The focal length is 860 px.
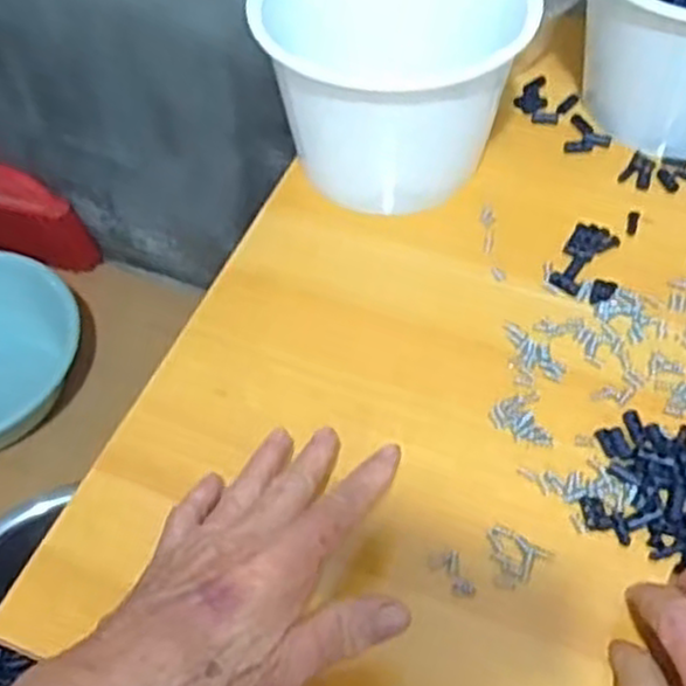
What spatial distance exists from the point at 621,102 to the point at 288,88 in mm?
227

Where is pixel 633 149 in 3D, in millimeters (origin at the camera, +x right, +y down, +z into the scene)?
(195, -129, 591)

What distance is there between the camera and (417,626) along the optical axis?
1.292 feet

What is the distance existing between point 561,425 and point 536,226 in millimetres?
147

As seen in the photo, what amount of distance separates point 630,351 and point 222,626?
287 millimetres

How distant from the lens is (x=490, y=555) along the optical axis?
414 millimetres

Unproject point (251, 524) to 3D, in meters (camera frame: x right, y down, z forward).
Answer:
(-0.039, 0.078, 0.367)

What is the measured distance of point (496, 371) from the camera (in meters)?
0.482

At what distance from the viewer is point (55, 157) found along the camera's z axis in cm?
109.6

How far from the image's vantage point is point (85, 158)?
3.566ft

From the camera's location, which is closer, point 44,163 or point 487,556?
point 487,556

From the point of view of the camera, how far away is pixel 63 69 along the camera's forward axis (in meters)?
0.969

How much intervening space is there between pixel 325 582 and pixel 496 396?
0.140m

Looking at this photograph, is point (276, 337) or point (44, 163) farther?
point (44, 163)

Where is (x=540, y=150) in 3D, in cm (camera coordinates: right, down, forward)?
(13.4, -13.0, 59.7)

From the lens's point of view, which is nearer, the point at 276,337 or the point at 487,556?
the point at 487,556

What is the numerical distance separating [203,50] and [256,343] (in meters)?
0.476

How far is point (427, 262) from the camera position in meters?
0.534

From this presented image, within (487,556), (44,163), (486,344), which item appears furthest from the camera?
(44,163)

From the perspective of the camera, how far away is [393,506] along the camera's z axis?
0.433 meters

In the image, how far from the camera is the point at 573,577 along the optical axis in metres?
0.407

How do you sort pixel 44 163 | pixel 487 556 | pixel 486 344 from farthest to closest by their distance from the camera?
1. pixel 44 163
2. pixel 486 344
3. pixel 487 556

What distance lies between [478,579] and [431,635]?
0.118 ft
